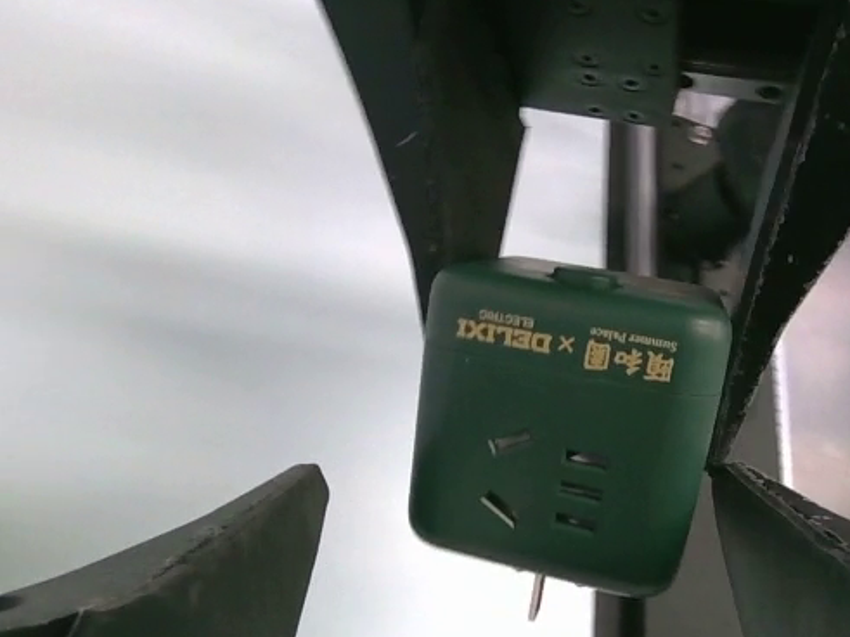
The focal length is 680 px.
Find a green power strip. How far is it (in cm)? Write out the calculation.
Location: (572, 383)
Edge pixels: (540, 575), (587, 270)
Span in the image = √((587 - 540)² + (575 - 270)²) = 309 px
Physical span ≈ 6.0 cm
Distance from the camera = focal length · physical span / span in the image = 680 · 6.0 / 309 = 13.2 cm
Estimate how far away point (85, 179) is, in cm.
36.5
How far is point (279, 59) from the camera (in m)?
0.43
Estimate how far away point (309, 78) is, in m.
0.44
